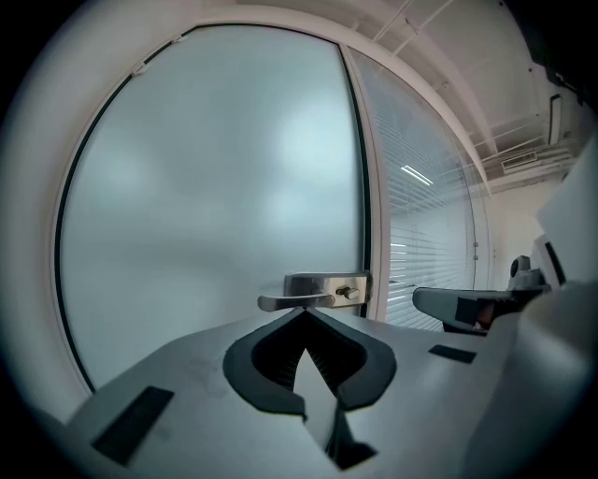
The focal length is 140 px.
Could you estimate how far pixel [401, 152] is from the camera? 382 mm
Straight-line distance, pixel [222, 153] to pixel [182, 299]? 296 mm
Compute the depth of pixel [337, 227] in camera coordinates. 303 mm
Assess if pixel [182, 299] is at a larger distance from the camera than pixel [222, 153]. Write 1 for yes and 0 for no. 0
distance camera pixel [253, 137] 262 mm
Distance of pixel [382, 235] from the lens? 303 mm
